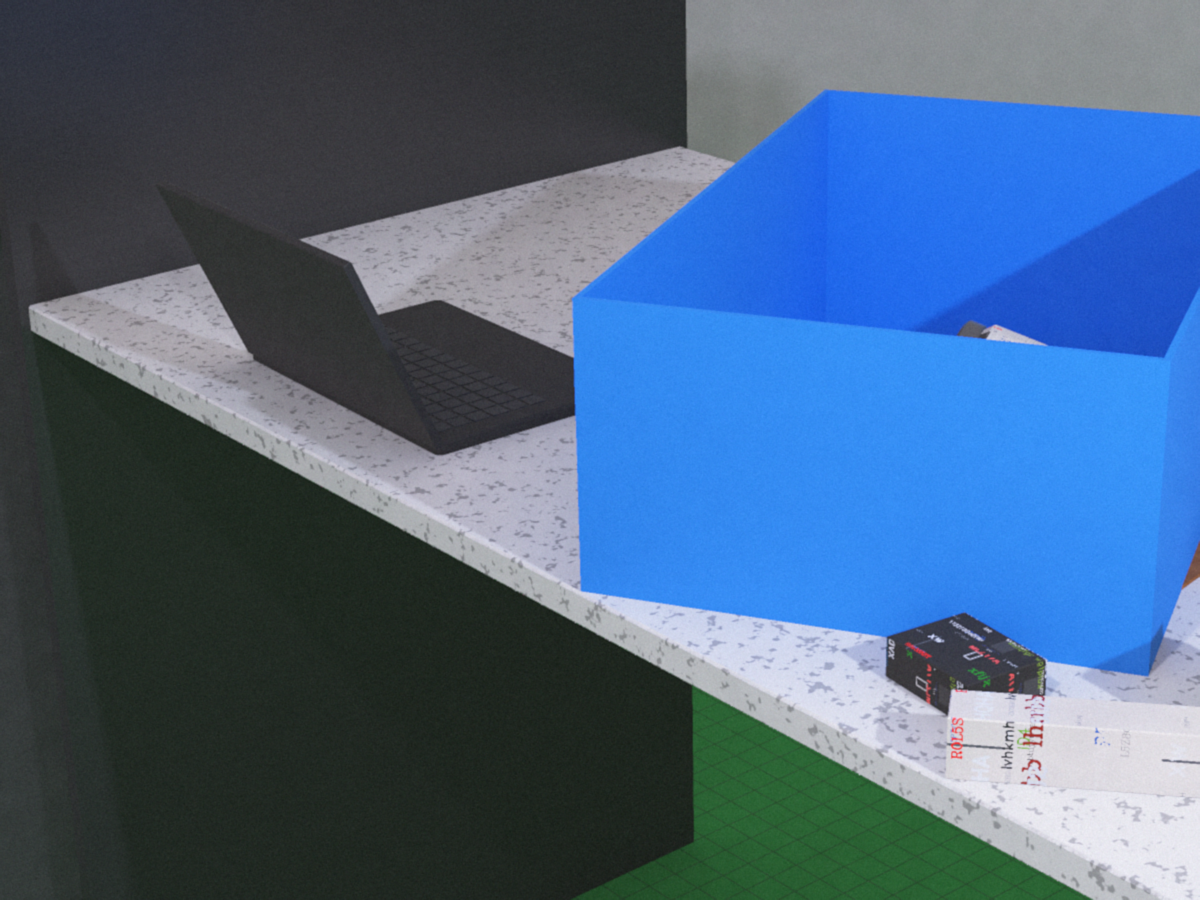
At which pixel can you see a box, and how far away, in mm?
(962, 661), 1542 mm

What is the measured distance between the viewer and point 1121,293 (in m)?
2.11

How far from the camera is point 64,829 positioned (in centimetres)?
302.8

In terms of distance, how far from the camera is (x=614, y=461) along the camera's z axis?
1.67m

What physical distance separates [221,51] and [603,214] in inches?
17.41

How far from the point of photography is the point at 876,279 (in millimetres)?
2192

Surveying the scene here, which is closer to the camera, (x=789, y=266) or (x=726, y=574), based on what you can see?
(x=726, y=574)

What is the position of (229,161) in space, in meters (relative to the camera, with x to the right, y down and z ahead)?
(-0.372, -0.290, 2.429)

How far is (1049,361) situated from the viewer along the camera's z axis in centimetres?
152.6

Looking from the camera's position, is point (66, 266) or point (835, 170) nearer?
point (835, 170)

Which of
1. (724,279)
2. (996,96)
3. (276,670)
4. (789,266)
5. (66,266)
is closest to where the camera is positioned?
(724,279)

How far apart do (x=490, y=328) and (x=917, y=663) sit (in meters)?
0.76

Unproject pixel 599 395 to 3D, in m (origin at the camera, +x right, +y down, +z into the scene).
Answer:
(0.000, -0.037, 1.655)

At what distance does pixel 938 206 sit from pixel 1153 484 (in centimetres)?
66.1

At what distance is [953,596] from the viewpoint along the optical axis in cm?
161.1

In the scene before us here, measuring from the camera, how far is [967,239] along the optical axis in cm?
214.6

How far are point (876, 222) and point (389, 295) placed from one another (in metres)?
0.48

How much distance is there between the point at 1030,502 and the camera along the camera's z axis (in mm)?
1566
